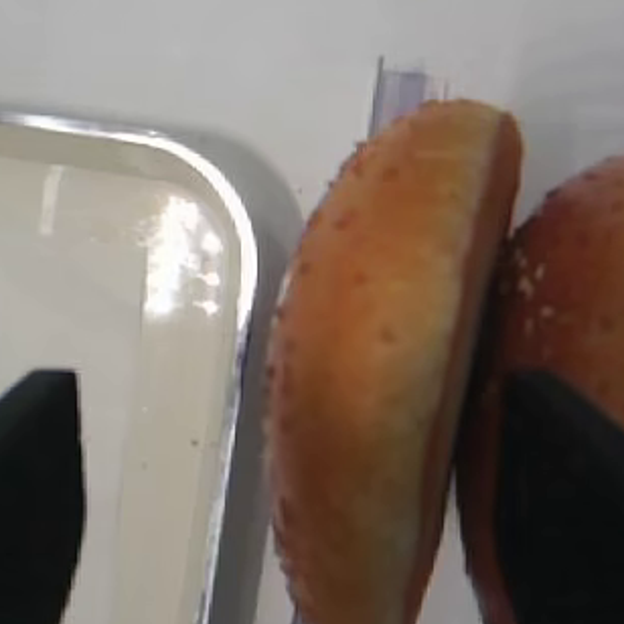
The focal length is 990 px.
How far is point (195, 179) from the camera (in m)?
0.23
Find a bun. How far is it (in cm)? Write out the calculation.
Pixel: (387, 282)
Edge pixels: (271, 355), (463, 397)
Size in the image = √((463 − 271)² + (397 − 355)²) = 197 px
Real size ≈ 2.7 cm
Distance = focal length × real size / size in the image = 990 × 2.7 / 197 = 13.6 cm
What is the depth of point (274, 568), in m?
0.24
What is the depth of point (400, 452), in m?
0.12
